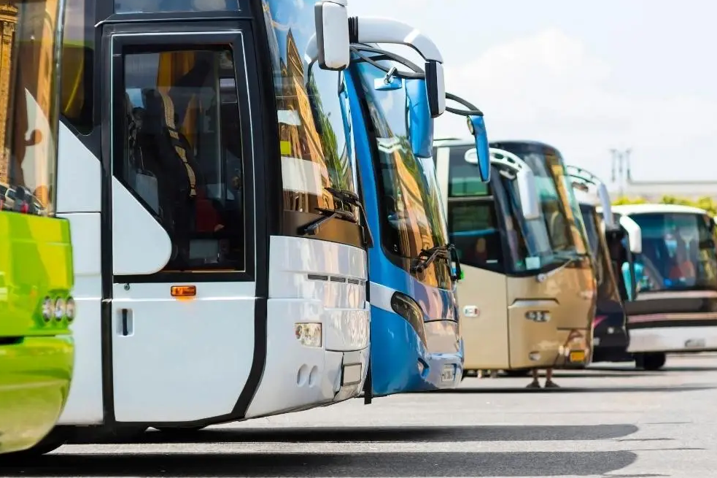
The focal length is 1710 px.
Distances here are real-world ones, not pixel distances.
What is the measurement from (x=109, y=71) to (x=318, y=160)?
52.9 inches

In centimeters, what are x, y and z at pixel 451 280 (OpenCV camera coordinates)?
(79, 35, 1441)

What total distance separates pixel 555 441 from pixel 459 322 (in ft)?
5.34

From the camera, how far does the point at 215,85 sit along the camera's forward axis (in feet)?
32.6

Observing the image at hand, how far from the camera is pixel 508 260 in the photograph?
70.2 feet

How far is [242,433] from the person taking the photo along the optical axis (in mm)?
15095

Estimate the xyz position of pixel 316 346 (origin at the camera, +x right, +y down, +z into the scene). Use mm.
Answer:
(-247, 626, 9984)

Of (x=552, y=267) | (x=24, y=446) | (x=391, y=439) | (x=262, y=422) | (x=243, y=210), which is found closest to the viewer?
(x=24, y=446)

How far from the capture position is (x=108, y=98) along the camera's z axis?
10.0 meters

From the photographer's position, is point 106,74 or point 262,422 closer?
point 106,74

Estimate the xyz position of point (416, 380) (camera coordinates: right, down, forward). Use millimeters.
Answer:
(442, 1071, 12941)

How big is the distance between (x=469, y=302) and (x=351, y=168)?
10.4m

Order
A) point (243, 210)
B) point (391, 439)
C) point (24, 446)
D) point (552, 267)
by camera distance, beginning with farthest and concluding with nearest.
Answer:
1. point (552, 267)
2. point (391, 439)
3. point (243, 210)
4. point (24, 446)

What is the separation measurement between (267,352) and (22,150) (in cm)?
278

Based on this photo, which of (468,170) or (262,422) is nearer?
(262,422)

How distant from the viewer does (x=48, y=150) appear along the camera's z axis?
736 centimetres

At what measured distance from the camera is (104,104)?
10.0m

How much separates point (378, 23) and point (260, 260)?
3.30 m

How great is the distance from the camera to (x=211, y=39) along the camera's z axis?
9904 millimetres

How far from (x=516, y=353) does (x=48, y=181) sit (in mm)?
14264

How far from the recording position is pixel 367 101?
14041mm

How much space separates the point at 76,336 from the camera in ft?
32.3

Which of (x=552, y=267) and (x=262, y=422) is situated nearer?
(x=262, y=422)
